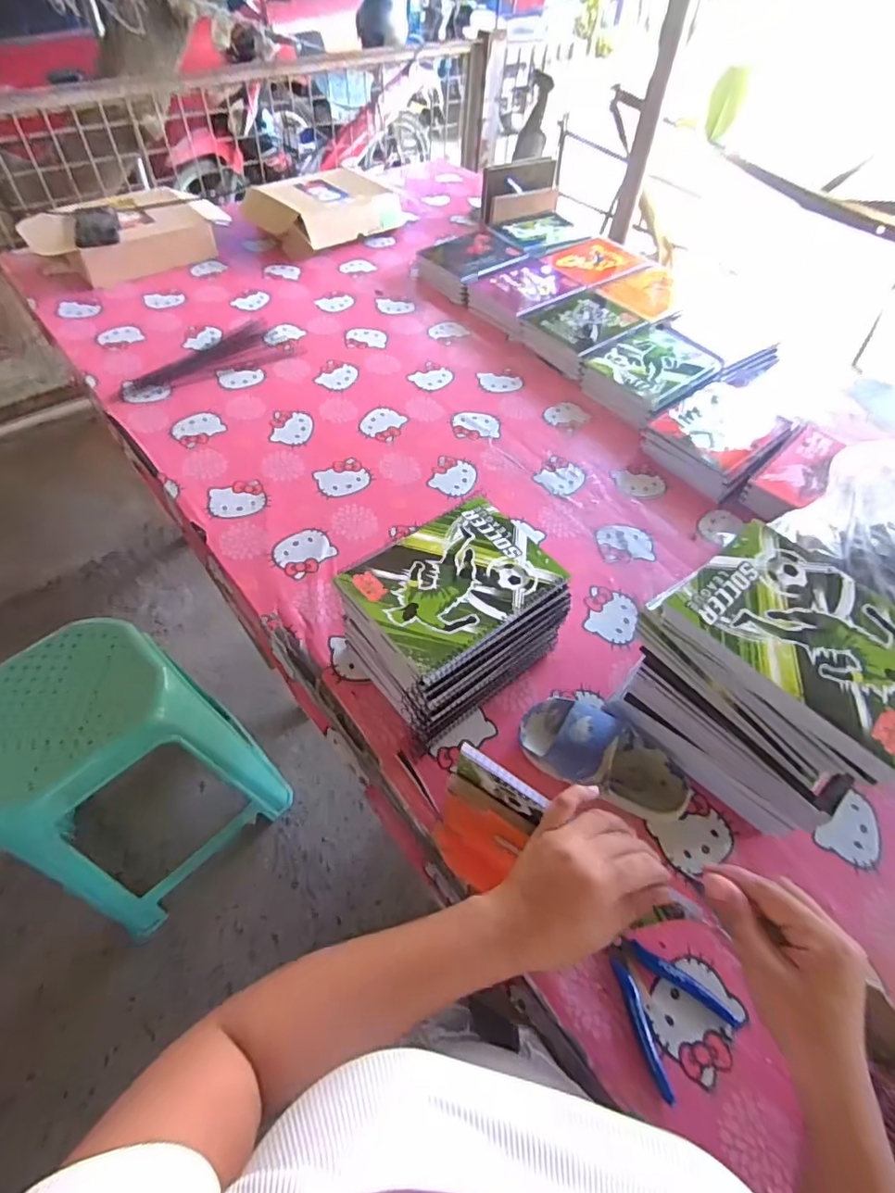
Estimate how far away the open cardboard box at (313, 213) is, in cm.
127.7
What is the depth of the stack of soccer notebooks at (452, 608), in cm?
61.4
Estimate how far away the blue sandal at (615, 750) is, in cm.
57.4
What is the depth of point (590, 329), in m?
1.040
